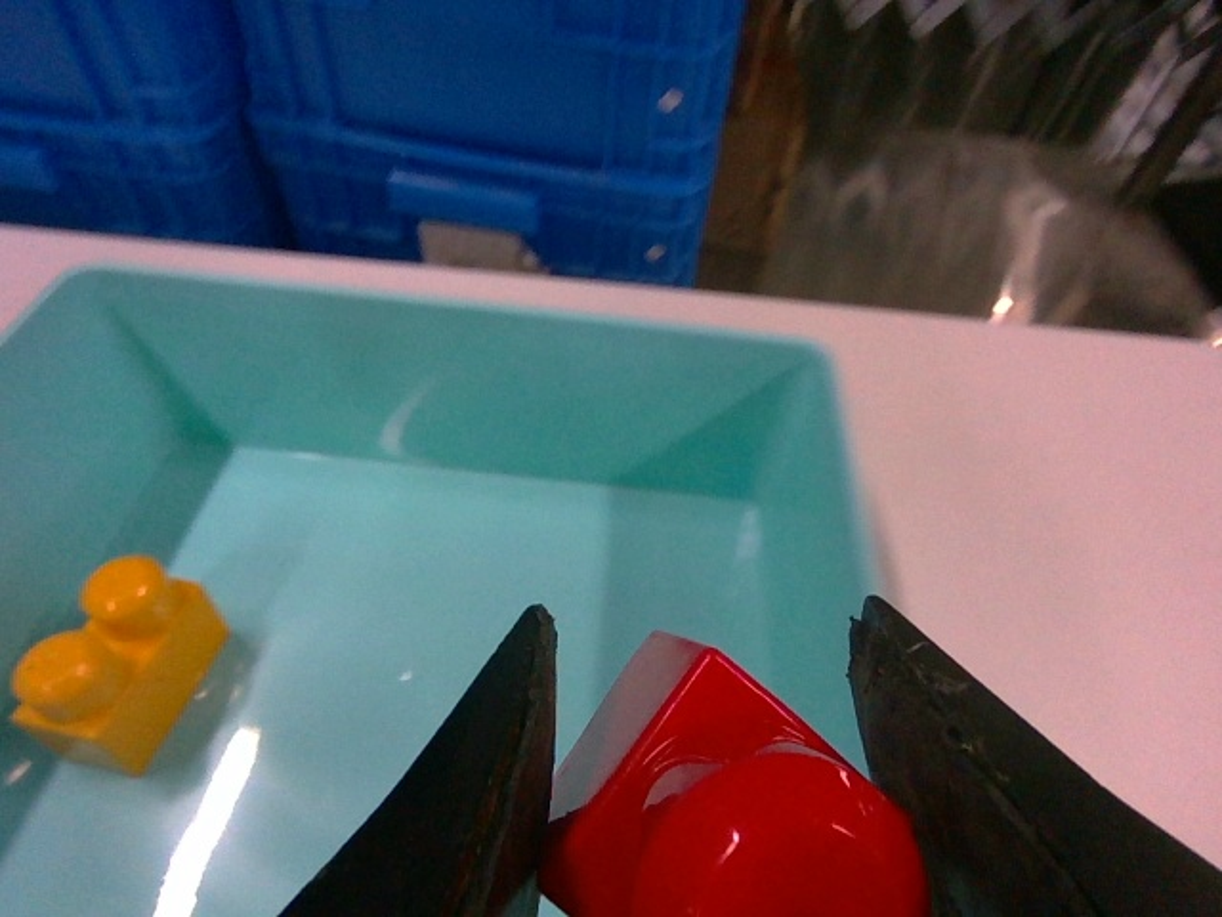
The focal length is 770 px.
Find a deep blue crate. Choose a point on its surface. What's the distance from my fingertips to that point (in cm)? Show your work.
Where the fingertips would meet: at (689, 652), depth ~ 10.1 cm
Deep blue crate: at (358, 190), depth ~ 54.0 cm
Ahead = object depth - fingertip depth = 54.0 - 10.1 = 43.9 cm
Right of the fingertips ~ -19.5 cm
Down from the fingertips ~ -22.7 cm
Distance = sqrt(ahead**2 + right**2 + down**2) = sqrt(43.9**2 + (-19.5)**2 + (-22.7)**2) = 53.1 cm
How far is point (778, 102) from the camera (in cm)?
90.2
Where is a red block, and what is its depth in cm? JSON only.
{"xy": [701, 803], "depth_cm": 6.8}
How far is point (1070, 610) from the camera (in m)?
0.370
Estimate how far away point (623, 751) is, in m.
0.079
